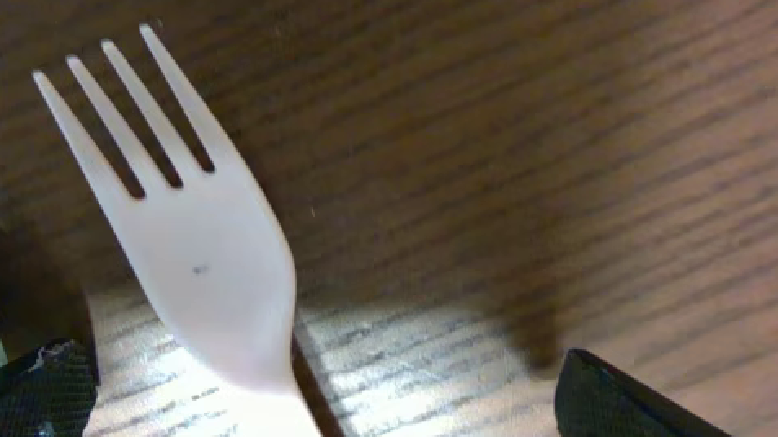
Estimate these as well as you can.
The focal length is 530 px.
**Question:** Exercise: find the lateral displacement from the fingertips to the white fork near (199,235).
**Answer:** Left 0.8 inches

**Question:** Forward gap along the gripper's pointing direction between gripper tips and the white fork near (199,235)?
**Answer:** 0.2 inches

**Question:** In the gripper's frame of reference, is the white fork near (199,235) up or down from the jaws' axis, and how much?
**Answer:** Up 1.1 inches

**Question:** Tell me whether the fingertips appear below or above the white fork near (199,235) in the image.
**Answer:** Below

